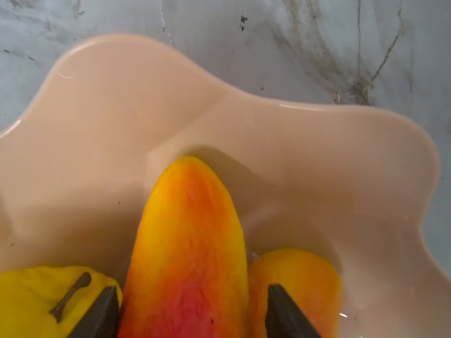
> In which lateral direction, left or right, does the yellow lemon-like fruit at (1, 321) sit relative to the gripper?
left
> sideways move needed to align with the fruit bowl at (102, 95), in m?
0.028 metres left
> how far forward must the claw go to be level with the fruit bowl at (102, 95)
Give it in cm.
2.5 centimetres
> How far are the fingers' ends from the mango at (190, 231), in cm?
2.2 centimetres
